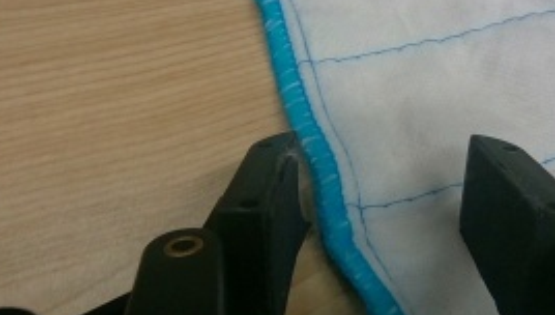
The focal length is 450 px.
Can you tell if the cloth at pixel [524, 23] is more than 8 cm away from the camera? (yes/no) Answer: Yes
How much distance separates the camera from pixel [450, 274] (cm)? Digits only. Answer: 9.5
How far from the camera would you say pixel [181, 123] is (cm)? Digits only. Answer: 12.6
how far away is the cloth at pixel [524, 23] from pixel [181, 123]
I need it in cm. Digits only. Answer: 11.3
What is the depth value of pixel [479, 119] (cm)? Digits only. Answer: 12.2
